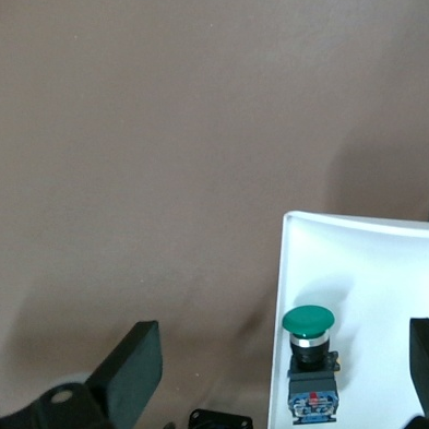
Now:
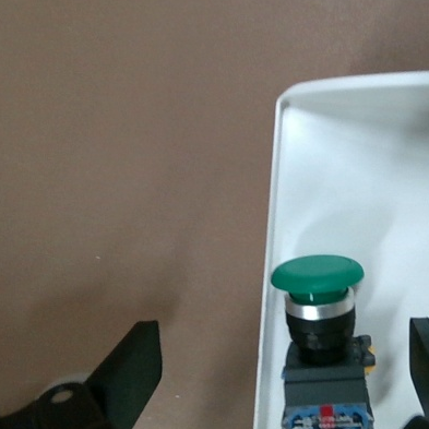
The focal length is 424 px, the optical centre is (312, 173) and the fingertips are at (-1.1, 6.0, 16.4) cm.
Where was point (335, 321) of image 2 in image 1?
[318, 347]
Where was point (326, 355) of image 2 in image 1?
[312, 365]
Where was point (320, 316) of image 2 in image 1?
[310, 345]
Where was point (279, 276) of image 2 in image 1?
[287, 322]
